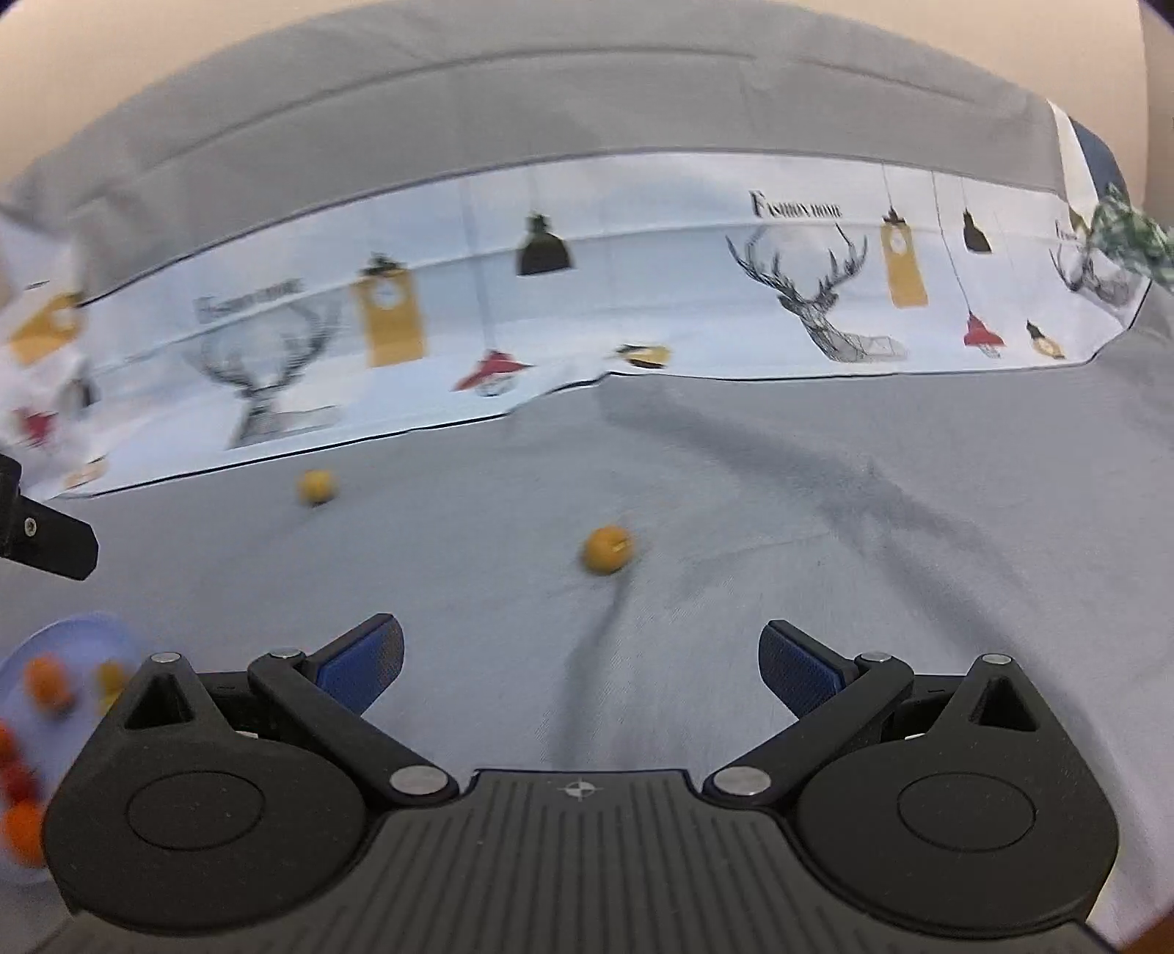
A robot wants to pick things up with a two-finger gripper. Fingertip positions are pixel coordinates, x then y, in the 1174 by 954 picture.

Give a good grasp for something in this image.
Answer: [[576, 520], [646, 581]]

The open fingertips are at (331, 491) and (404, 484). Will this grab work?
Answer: No

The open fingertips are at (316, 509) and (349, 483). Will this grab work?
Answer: No

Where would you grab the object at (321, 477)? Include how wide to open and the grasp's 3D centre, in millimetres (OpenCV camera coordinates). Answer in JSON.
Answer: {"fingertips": [[285, 498], [354, 486]], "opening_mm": 58, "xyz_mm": [-195, -1, 374]}

